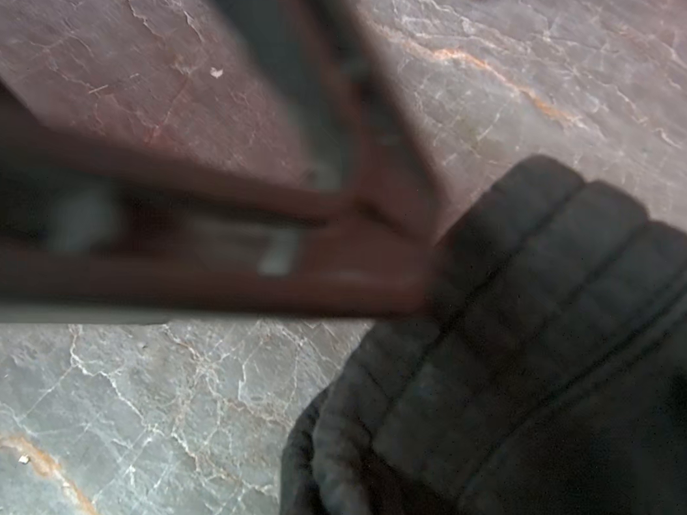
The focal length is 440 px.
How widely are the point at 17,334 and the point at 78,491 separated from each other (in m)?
0.06

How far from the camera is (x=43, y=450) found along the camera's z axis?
145 mm

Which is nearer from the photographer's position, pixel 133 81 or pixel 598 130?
pixel 133 81

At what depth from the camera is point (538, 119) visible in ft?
0.79

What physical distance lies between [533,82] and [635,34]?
0.09 metres

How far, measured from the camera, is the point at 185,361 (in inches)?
6.44

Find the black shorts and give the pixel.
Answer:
[663, 437]

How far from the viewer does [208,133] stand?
21.0cm

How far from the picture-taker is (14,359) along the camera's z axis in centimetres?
15.6

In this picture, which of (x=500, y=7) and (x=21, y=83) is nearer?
(x=21, y=83)

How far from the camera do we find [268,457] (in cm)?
15.3

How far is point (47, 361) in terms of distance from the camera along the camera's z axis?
0.16 metres

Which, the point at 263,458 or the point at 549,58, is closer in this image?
the point at 263,458

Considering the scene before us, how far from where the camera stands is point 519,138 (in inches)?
9.18

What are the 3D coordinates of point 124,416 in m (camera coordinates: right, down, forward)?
(-0.079, 0.053, 0.153)

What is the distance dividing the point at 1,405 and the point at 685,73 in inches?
14.92

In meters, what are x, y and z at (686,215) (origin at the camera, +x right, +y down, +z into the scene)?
(0.171, -0.019, 0.225)

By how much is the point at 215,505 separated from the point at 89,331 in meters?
0.08
